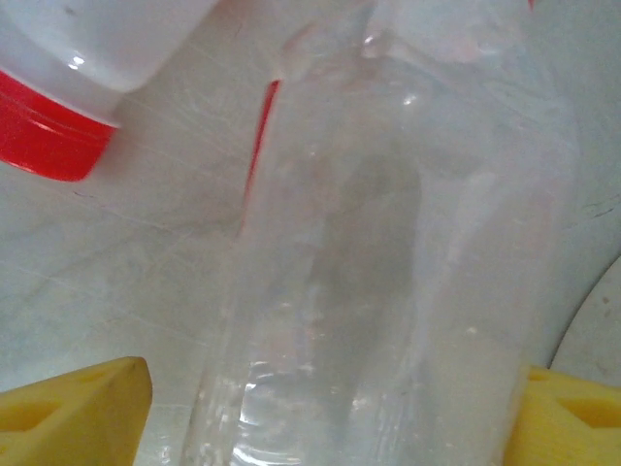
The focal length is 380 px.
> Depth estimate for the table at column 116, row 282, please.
~0.111 m
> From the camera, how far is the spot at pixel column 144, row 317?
~0.114 m
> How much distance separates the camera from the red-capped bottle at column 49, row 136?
~0.094 m
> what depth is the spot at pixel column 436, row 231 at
~0.132 m
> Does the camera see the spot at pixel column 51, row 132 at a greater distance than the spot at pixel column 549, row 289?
nope
